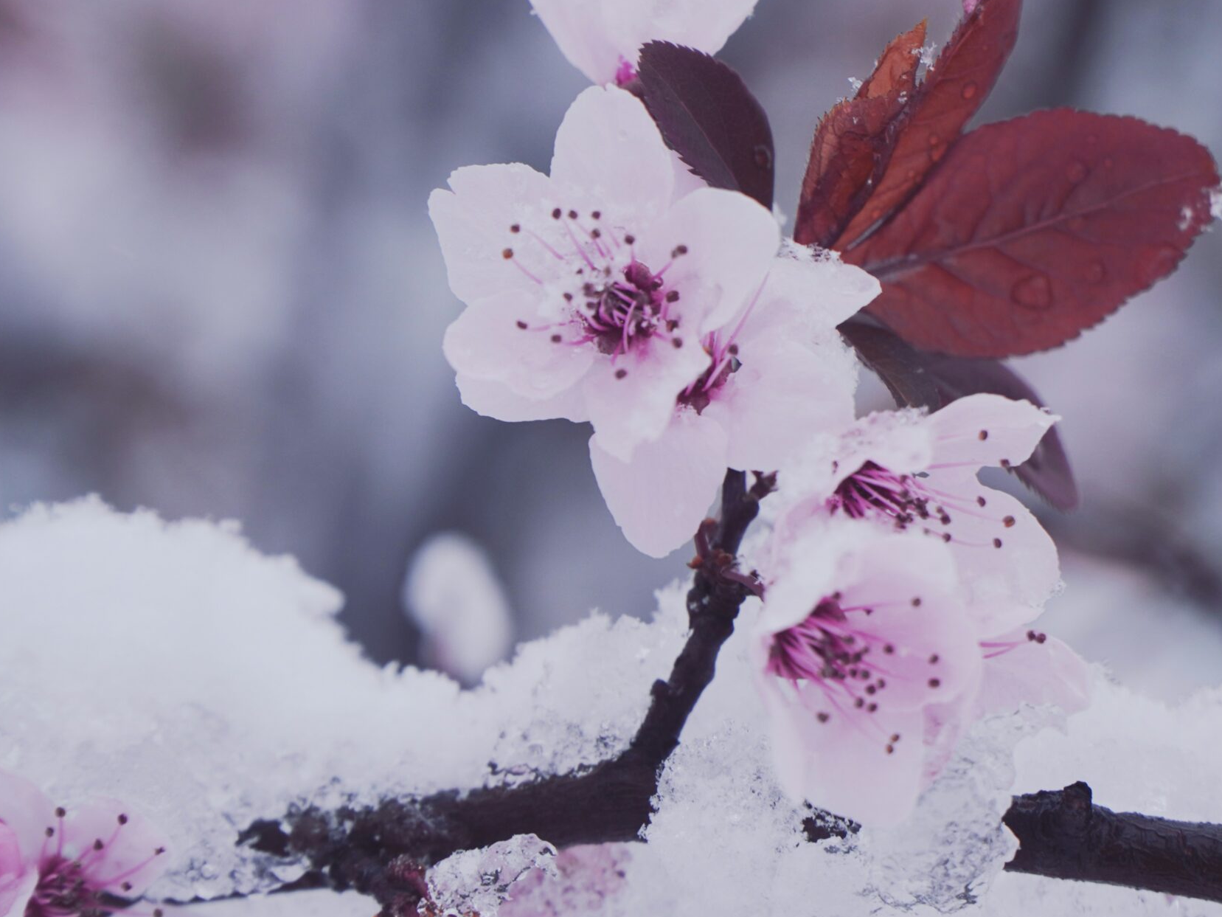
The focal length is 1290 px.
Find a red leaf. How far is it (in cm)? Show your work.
Pixel: (1038, 231)
Opposite edges: (869, 306), (1212, 159)
Size in the image = sqrt((1212 - 869)^2 + (306 - 159)^2) = 373 px
Real size ≈ 2.5 cm
Depth = focal length * real size / size in the image = 1290 * 2.5 / 373 = 8.6 cm
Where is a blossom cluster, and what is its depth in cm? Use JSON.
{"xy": [748, 392], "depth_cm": 7.6}
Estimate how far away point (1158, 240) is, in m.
0.083
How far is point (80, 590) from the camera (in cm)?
11.3
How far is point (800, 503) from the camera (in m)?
0.073
